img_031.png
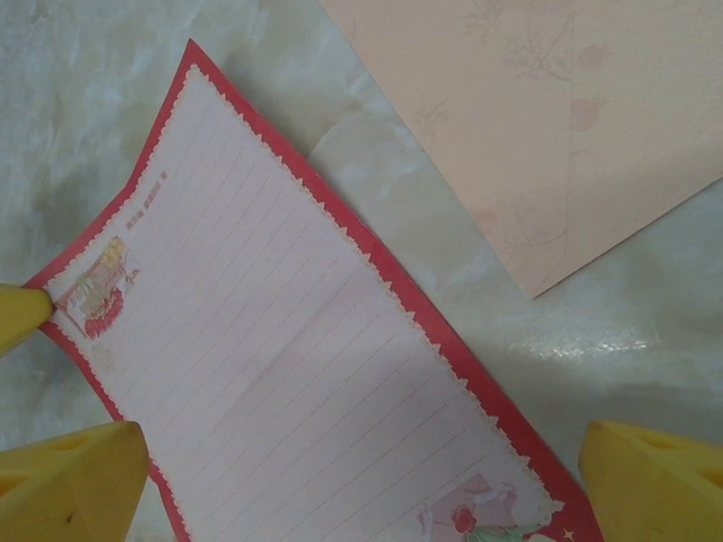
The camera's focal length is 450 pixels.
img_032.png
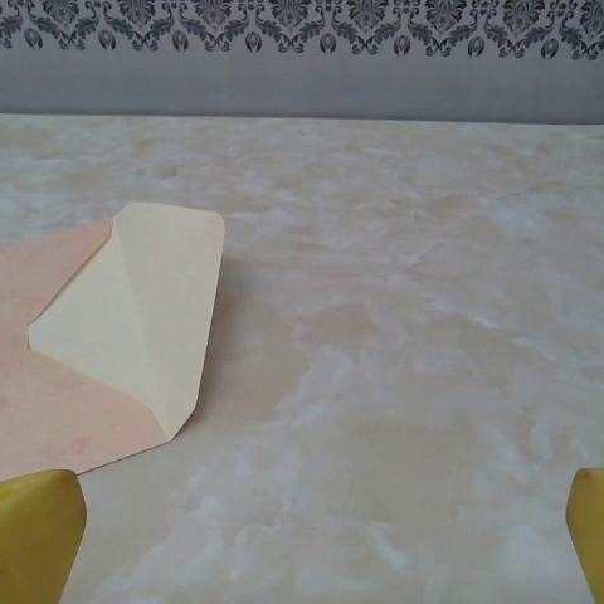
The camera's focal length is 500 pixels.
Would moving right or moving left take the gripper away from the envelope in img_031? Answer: left
